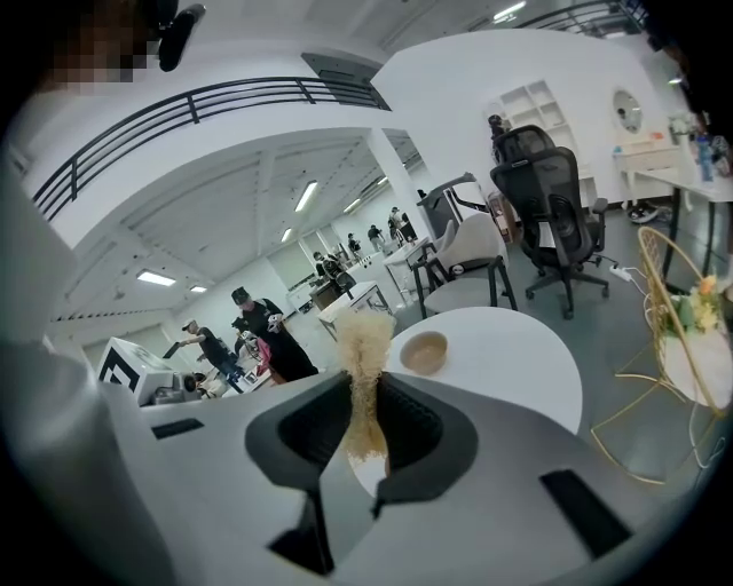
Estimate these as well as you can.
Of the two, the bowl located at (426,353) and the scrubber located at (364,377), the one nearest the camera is the scrubber.
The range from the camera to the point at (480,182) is 2.05 m.
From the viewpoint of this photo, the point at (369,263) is 4.71 m away.
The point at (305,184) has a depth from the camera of 3.18 m.
